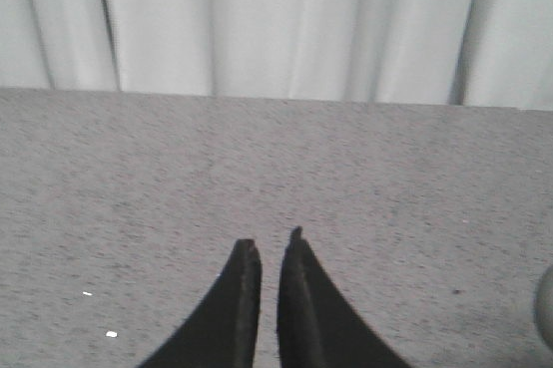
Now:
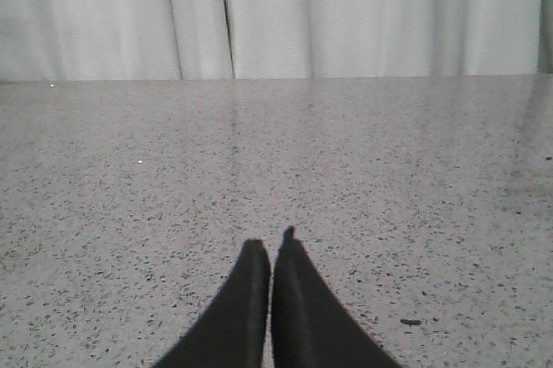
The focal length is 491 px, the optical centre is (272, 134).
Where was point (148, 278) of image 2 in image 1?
out of view
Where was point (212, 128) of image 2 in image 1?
[86, 213]
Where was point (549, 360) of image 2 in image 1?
out of view
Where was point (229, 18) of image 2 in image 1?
[109, 18]
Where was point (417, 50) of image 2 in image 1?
[333, 68]
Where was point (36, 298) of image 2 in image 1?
out of view
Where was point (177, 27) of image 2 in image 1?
[39, 23]
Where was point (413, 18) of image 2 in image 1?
[332, 36]
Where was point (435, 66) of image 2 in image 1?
[350, 82]
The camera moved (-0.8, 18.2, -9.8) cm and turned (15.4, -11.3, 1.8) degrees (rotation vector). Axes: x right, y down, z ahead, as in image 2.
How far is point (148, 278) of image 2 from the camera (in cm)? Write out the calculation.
In image 1: out of view, so can't triangulate
Estimated depth ~ 26.9 cm
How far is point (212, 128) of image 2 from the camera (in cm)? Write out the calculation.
In image 1: (86, 213)
Lens distortion: small
Corrected for the turn = (86, 213) rotated by (-15.4, 11.3, -1.8) degrees = (185, 355)
Parallax in y = 355 - 128 = 227 px
Pixels from centre = 355 - 134 = 221 px
Depth = (focal length * move down - pixels from centre * move ahead) / parallax = (491 * 18.2 - 221 * (-9.8)) / 227 = (8936.2 - (-2165.8)) / 227 = 11102 / 227 = 48.9 cm
